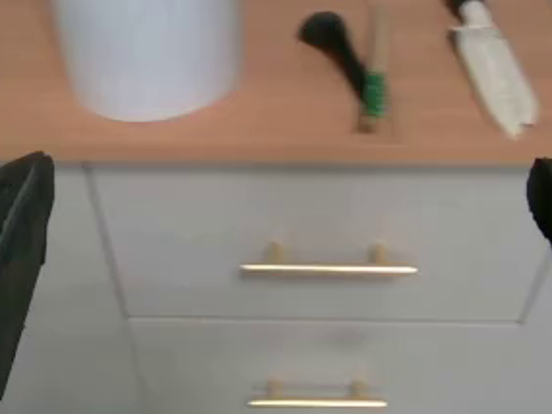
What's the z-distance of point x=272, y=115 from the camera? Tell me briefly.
Somewhere near 18.7 inches.
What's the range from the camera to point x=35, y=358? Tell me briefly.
Maybe 26.3 inches.
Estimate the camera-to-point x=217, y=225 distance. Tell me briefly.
The depth is 20.5 inches.
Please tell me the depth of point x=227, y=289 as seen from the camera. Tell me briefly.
22.9 inches.
